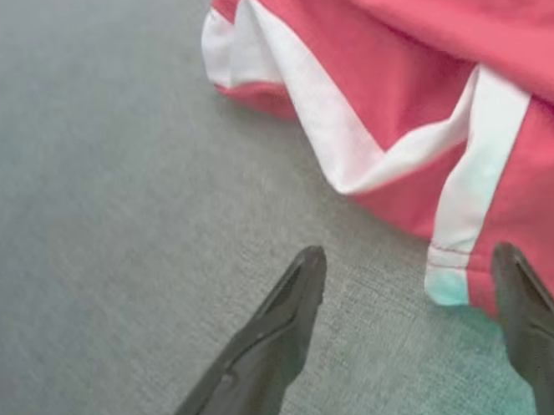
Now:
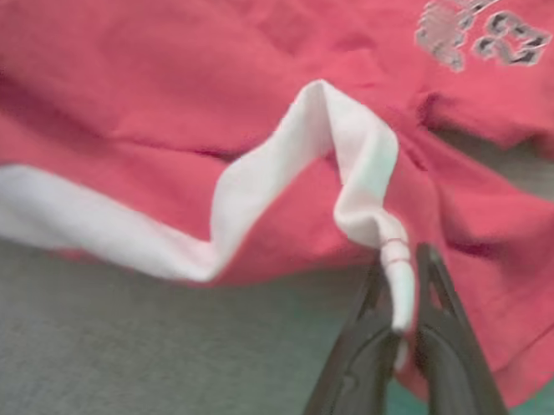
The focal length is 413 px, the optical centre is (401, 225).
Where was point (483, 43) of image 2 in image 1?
out of view
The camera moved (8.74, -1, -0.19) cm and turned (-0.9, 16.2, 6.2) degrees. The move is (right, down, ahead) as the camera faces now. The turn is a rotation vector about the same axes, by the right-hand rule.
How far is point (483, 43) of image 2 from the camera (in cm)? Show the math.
Match in image 1: out of view, so can't triangulate
Estimated depth ≈ 20.1 cm
